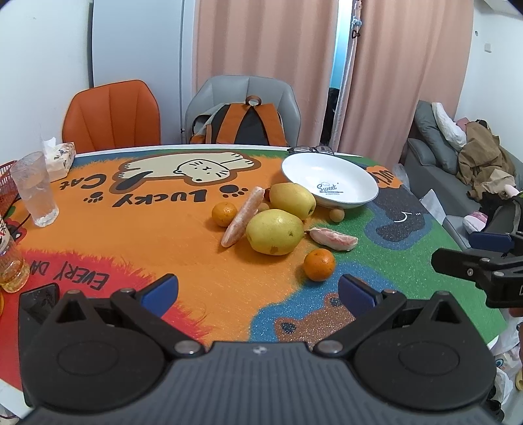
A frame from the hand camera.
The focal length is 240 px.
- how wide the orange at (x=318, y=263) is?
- Maybe 0.042 metres.
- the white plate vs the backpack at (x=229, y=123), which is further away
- The backpack is further.
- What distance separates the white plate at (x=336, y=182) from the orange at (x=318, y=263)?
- Close to 0.280 metres.
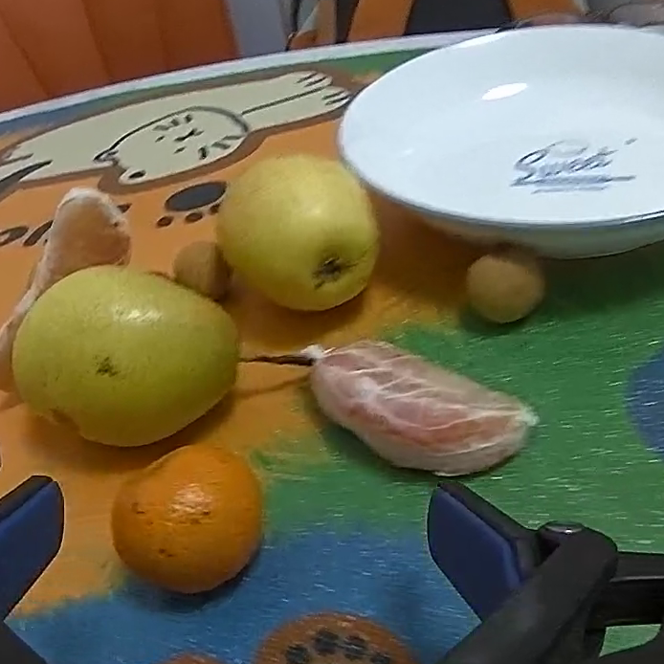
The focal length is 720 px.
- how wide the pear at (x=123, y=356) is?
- Maybe 0.072 metres.
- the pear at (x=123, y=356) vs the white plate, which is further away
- The white plate is further.
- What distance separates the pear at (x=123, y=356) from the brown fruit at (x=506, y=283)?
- Close to 0.130 metres.
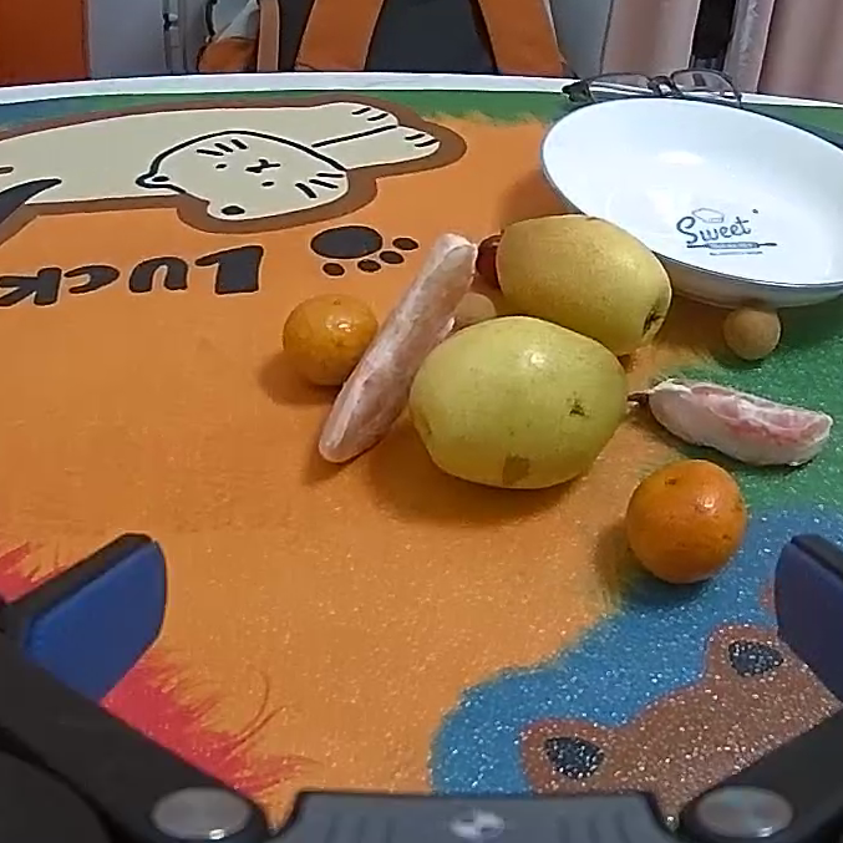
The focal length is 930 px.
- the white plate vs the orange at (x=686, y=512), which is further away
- The white plate is further.
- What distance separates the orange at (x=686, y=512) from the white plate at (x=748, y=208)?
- Close to 0.278 metres.
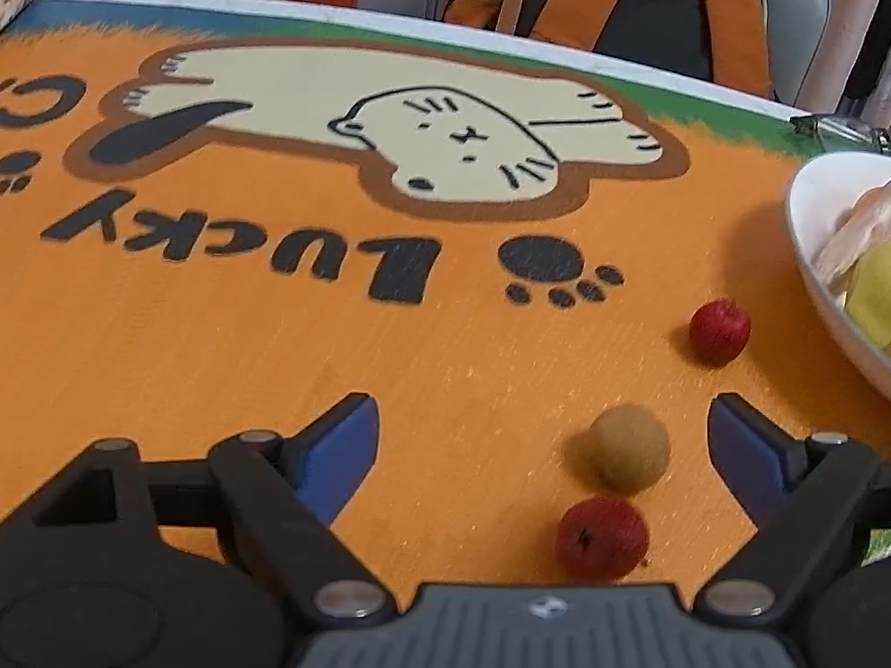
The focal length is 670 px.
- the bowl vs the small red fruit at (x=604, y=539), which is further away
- The bowl is further.
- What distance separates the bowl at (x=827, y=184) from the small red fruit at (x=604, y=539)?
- Close to 0.227 metres.
